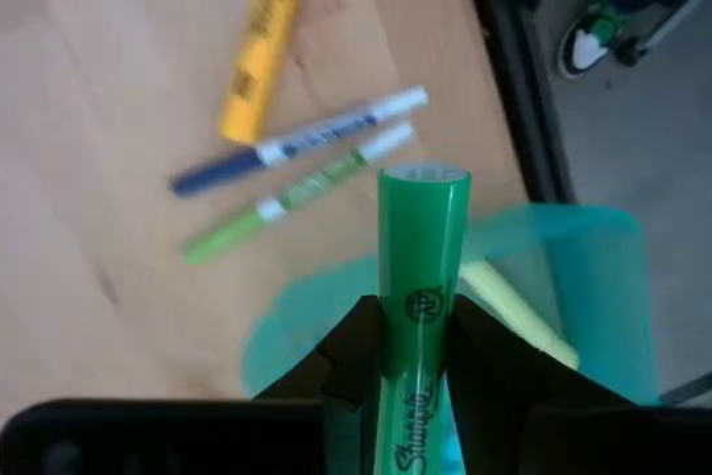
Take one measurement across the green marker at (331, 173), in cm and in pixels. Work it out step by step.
Real size ≈ 14.0 cm
Edge pixels: (186, 261), (411, 126)
Size in the image = √((411 - 186)² + (261 - 126)²) = 262 px
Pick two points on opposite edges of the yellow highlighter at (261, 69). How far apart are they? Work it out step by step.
Real size ≈ 1.8 cm
Edge pixels: (238, 63), (276, 74)
Size in the image = √((276 - 238)² + (74 - 63)²) = 40 px
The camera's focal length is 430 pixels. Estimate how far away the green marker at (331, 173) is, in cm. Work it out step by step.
Distance = focal length × real size / size in the image = 430 × 14.0 / 262 = 23.0 cm
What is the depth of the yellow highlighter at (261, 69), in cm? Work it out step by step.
Distance = focal length × real size / size in the image = 430 × 1.8 / 40 = 19.4 cm
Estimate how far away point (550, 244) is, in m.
0.254
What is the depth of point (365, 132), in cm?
22.5
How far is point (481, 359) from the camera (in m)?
0.071
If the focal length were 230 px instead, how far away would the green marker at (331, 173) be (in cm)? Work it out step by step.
Distance = focal length × real size / size in the image = 230 × 14.0 / 262 = 12.3 cm
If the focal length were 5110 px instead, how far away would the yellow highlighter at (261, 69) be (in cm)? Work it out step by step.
Distance = focal length × real size / size in the image = 5110 × 1.8 / 40 = 229.9 cm
